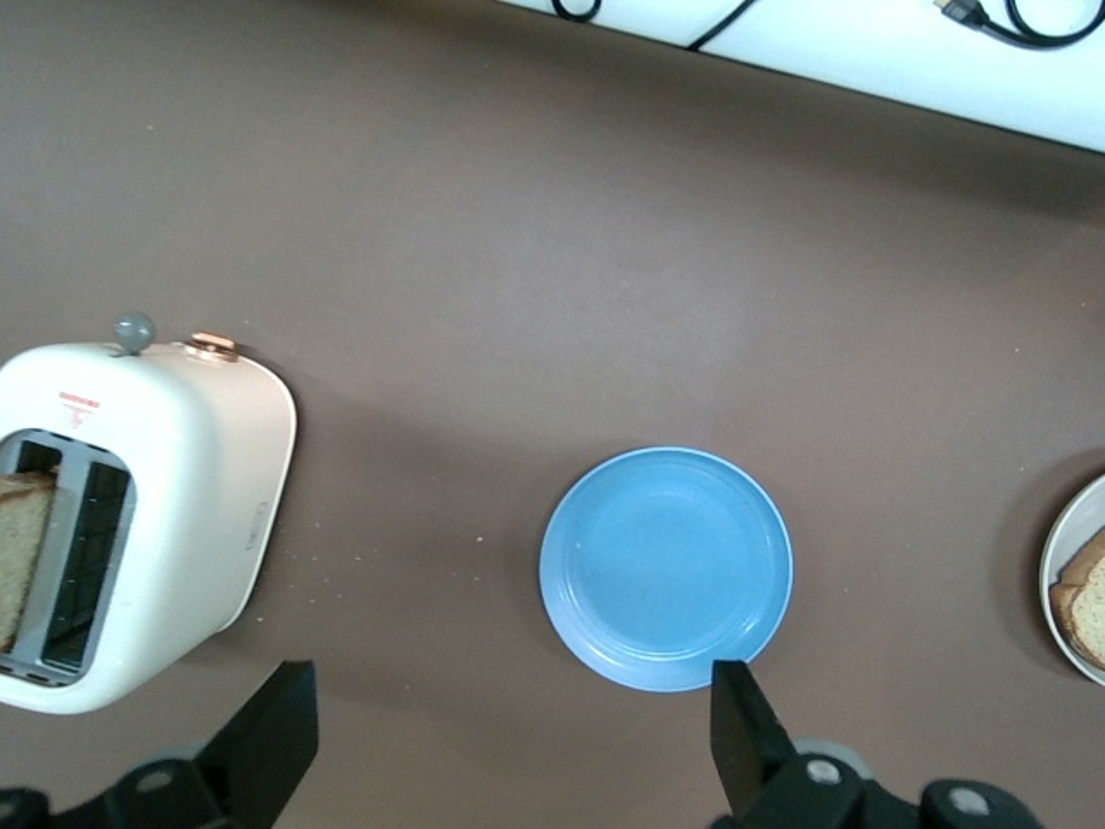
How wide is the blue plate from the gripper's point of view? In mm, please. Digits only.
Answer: 199
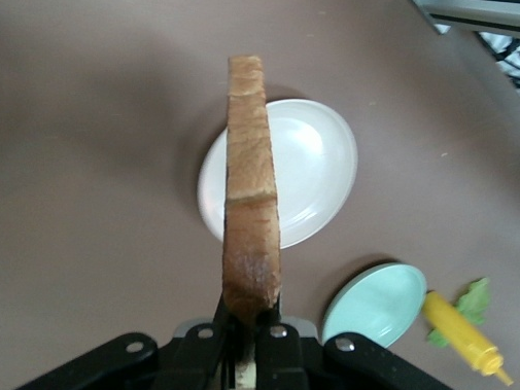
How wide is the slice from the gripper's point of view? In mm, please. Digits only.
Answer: 18
